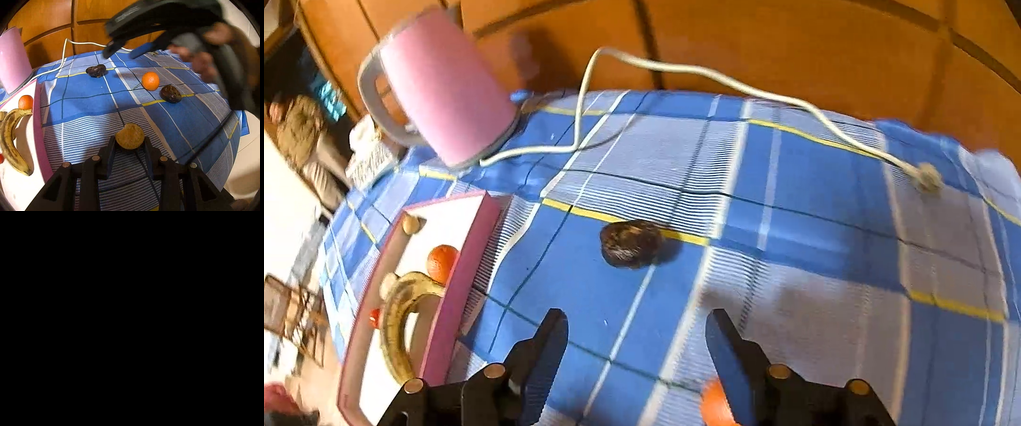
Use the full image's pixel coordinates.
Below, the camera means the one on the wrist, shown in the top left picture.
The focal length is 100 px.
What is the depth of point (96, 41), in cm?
35.8
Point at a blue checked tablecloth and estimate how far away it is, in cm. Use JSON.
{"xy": [91, 97], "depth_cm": 17.5}
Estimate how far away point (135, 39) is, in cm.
41.4
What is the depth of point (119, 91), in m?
0.196
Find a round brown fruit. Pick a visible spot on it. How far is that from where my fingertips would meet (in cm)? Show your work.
Where the fingertips would meet: at (128, 138), depth ≈ 13.1 cm
Round brown fruit: at (130, 135), depth ≈ 10.6 cm
Ahead = object depth - fingertip depth = 10.6 - 13.1 = -2.5 cm
Right of the fingertips ≈ 0.1 cm
Down from the fingertips ≈ -1.0 cm
Total distance = sqrt(ahead^2 + right^2 + down^2) = sqrt((-2.5)^2 + 0.1^2 + (-1.0)^2) = 2.7 cm
